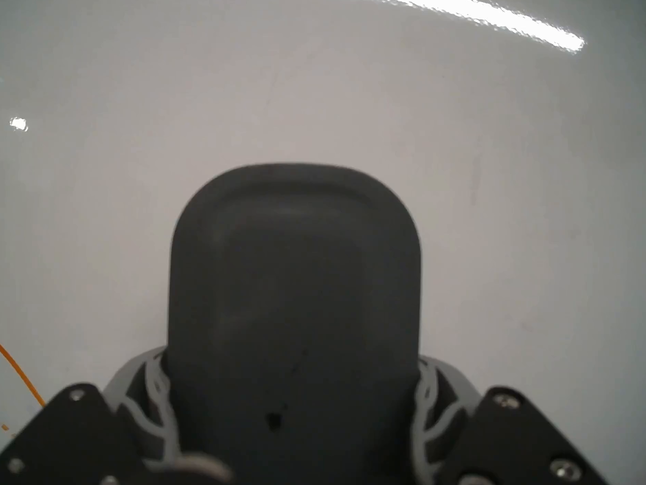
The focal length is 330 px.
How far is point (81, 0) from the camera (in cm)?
23.4
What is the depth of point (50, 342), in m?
0.23
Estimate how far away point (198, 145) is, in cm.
22.4
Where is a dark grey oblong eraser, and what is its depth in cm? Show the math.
Position in the image: (293, 292)
Edge pixels: (167, 372), (416, 383)
Apparent span = √((416 − 167)² + (383 − 372)²) = 249 px
True span ≈ 7.5 cm
Depth = focal length × true span ÷ apparent span = 330 × 7.5 ÷ 249 = 9.9 cm
